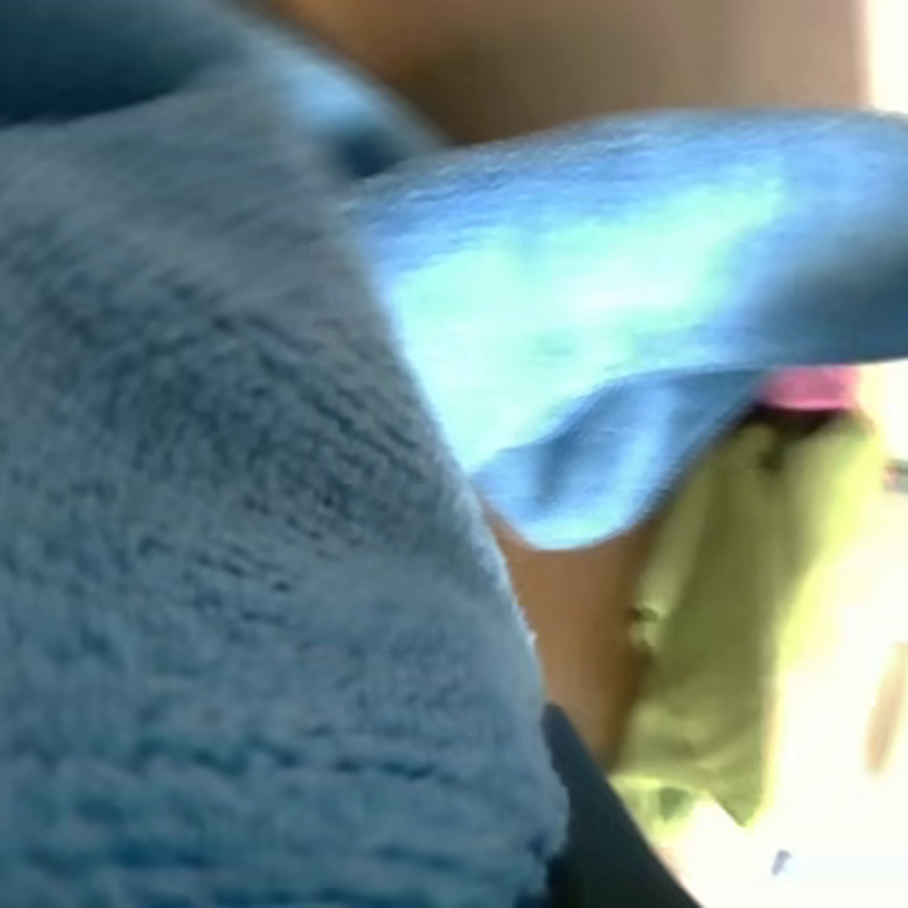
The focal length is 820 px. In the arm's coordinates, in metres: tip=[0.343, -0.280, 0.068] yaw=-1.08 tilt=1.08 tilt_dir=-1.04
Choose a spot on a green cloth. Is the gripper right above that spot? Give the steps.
Green cloth: at (783, 488)
Spot straight below the gripper: (29, 563)
Offset right in the picture ≈ 0.329 m
Offset up in the picture ≈ -0.110 m (as if seen from straight overhead; perspective puts the point's pixel above the landing spot)
Picture right, in the arm's axes = (cos(yaw), sin(yaw)) = (cos(-1.08), sin(-1.08)) = (0.471, -0.882)
Picture up, in the arm's axes = (-sin(yaw), cos(yaw)) = (0.882, 0.471)
Move = offset right * picture right + offset up * picture up = 0.329 * (0.471, -0.882) + (-0.110) * (0.882, 0.471) = (0.058, -0.342) m
Goal = tip + move = (0.343, -0.280) + (0.058, -0.342) = (0.401, -0.622) m
Length of the move = sqrt(0.058^2 + (-0.342)^2) = 0.347 m
Lined up (within 0.02 m)? 0.347 >= 0.02, so no
